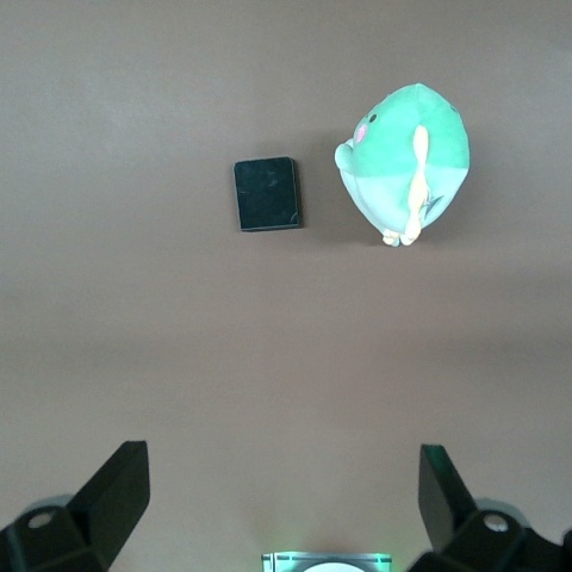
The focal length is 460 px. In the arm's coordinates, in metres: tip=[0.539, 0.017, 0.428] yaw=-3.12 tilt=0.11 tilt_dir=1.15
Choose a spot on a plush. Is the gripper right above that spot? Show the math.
Plush: pixel (404, 161)
Spot straight below the gripper: (322, 261)
Offset right in the picture ≈ 0.074 m
Offset up in the picture ≈ 0.112 m
Picture right, in the arm's axes = (cos(yaw), sin(yaw)) = (cos(-3.12), sin(-3.12)) = (-1.000, -0.022)
Picture up, in the arm's axes = (-sin(yaw), cos(yaw)) = (0.022, -1.000)
Move = offset right × picture right + offset up × picture up = 0.074 × (-1.000, -0.022) + 0.112 × (0.022, -1.000) = (-0.072, -0.114) m
New position = tip + move = (0.539, 0.017) + (-0.072, -0.114) = (0.467, -0.097) m
Distance to move = √((-0.072)² + (-0.114)²) = 0.135 m
Lined up (within 0.02 m)? 0.135 ≥ 0.02, so no
